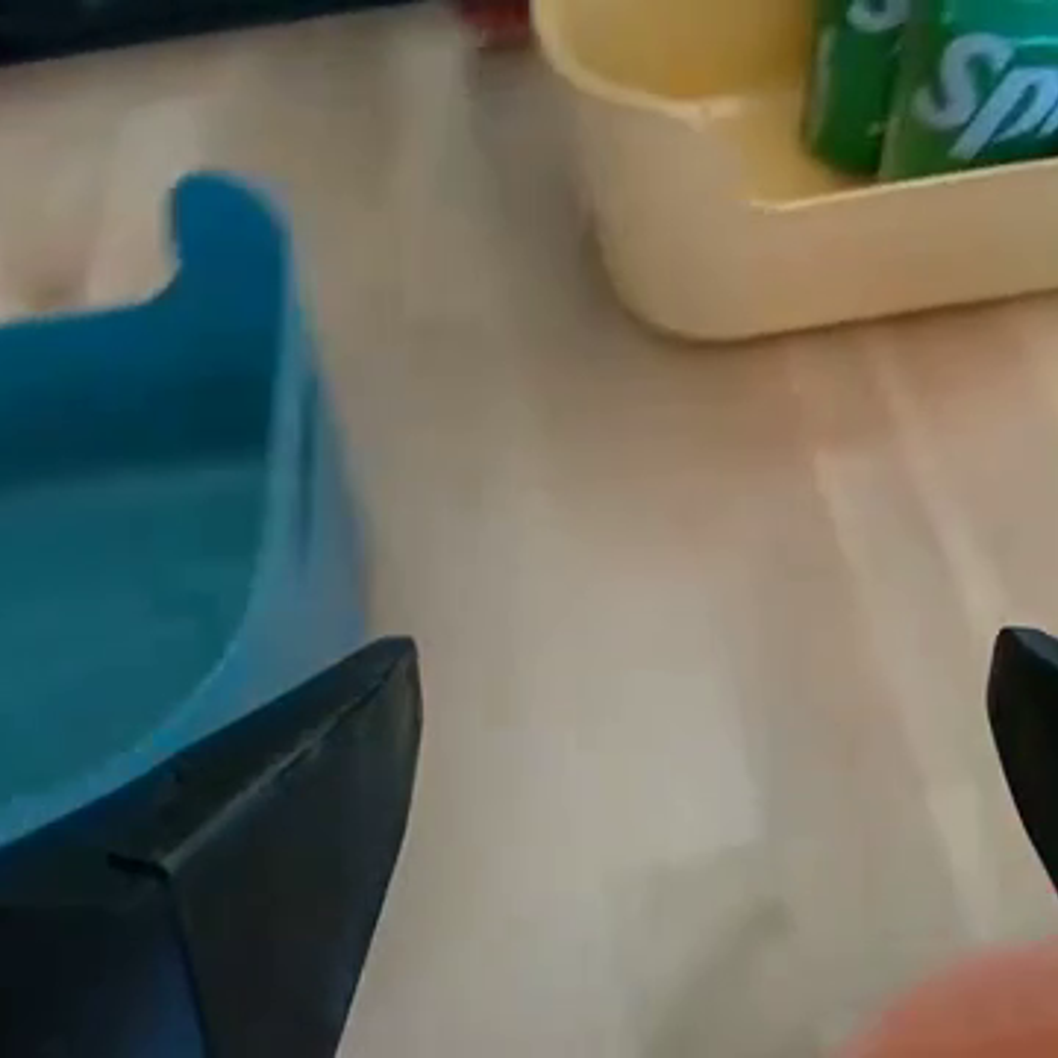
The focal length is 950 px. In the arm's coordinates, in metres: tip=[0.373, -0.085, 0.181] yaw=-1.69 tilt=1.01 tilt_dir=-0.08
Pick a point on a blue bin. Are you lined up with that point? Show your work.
Blue bin: at (19, 518)
Spot straight below the gripper: (704, 995)
Gap right in the image ≈ -0.243 m
Gap up in the image ≈ 0.160 m
Image right, in the arm's axes = (cos(yaw), sin(yaw)) = (cos(-1.69), sin(-1.69)) = (-0.119, -0.993)
Image up, in the arm's axes = (-sin(yaw), cos(yaw)) = (0.993, -0.119)
Move = gap right × image right + gap up × image up = -0.243 × (-0.119, -0.993) + 0.160 × (0.993, -0.119) = (0.188, 0.222) m
New position = tip + move = (0.373, -0.085) + (0.188, 0.222) = (0.561, 0.137) m
Distance to move = √(0.188² + 0.222²) = 0.291 m
Lined up (within 0.02 m)? 0.291 ≥ 0.02, so no
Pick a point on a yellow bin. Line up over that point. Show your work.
Yellow bin: at (756, 248)
Spot straight below the gripper: (704, 995)
Gap right in the image ≈ 0.029 m
Gap up in the image ≈ 0.214 m
Image right, in the arm's axes = (cos(yaw), sin(yaw)) = (cos(-1.69), sin(-1.69)) = (-0.119, -0.993)
Image up, in the arm's axes = (-sin(yaw), cos(yaw)) = (0.993, -0.119)
Move = gap right × image right + gap up × image up = 0.029 × (-0.119, -0.993) + 0.214 × (0.993, -0.119) = (0.209, -0.054) m
New position = tip + move = (0.373, -0.085) + (0.209, -0.054) = (0.582, -0.139) m
Distance to move = √(0.209² + (-0.054)²) = 0.216 m
Already lined up (within 0.02 m)? 0.216 ≥ 0.02, so no
